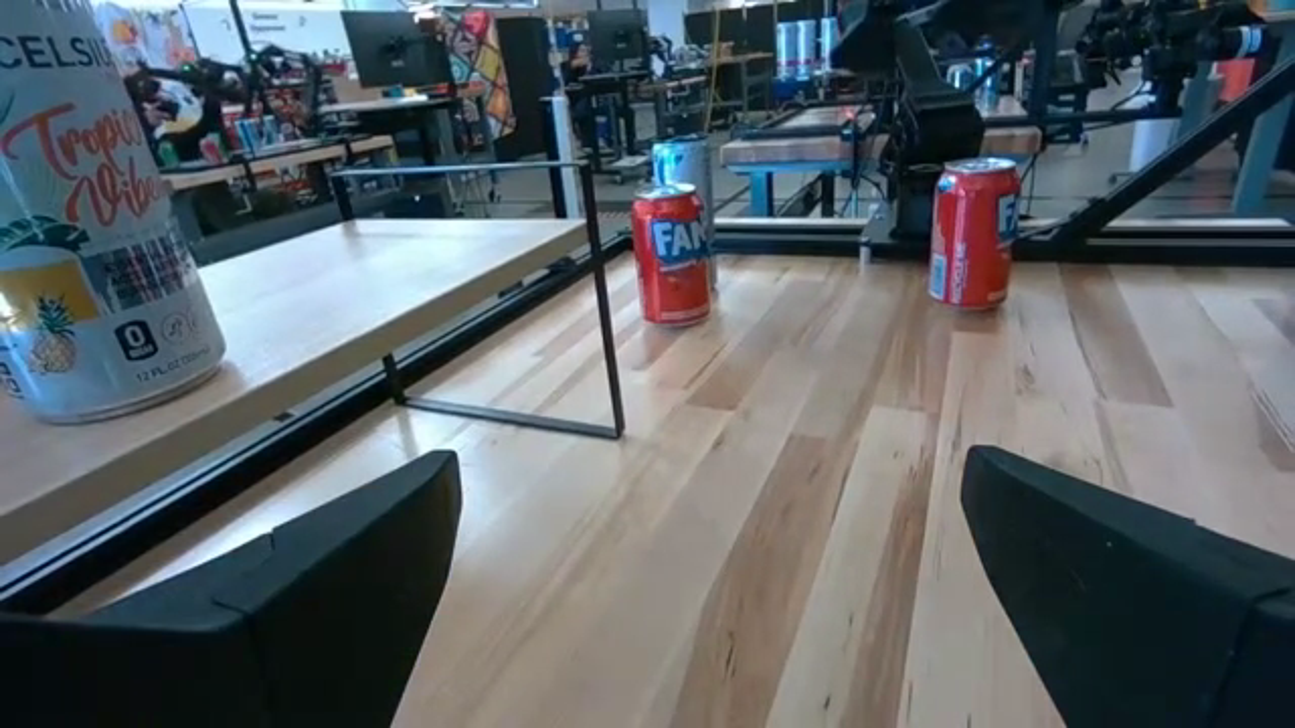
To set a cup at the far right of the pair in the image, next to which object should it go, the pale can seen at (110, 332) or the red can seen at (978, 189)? the red can
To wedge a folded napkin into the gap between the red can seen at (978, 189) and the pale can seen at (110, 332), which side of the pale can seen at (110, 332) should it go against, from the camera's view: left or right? right
